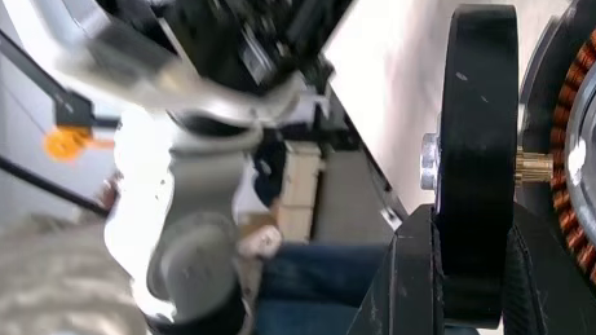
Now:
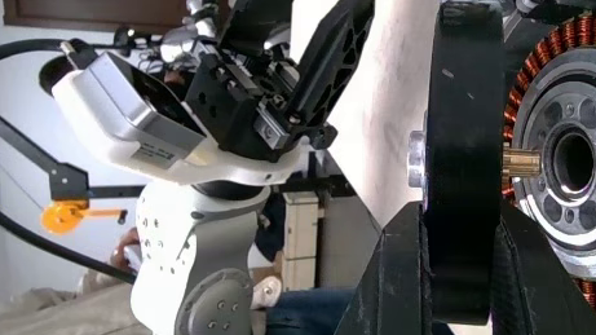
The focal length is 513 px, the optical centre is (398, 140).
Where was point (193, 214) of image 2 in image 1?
[171, 149]
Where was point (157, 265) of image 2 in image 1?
[133, 201]
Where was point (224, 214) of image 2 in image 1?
[205, 151]
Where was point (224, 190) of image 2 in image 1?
[207, 127]
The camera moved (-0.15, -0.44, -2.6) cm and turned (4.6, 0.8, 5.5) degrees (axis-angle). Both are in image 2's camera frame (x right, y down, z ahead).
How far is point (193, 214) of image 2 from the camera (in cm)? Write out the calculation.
Same point in image 1: (171, 149)
Lens distortion: small
Without the rotation = (171, 149) rotated by (-4.6, -0.8, -5.5) degrees = (165, 213)
Shift in x = 165 − 193 = -28 px
Pixels from centre = 165 − 398 = -233 px
Depth = (focal length × move right − pixels from centre × move ahead) / shift = (513 × (-0.15) − (-233) × (-2.6)) / (-28) = (-76.95 − 605.8) / (-28) = -682.75 / (-28) = 24.4 cm
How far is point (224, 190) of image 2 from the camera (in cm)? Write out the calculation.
Same point in image 1: (207, 127)
Lens distortion: small
Without the rotation = (207, 127) rotated by (-4.6, -0.8, -5.5) degrees = (200, 187)
Shift in x = 200 − 224 = -24 px
Pixels from centre = 200 − 398 = -198 px
Depth = (focal length × move right − pixels from centre × move ahead) / shift = (513 × (-0.15) − (-198) × (-2.6)) / (-24) = (-76.95 − 514.8) / (-24) = -591.75 / (-24) = 24.7 cm
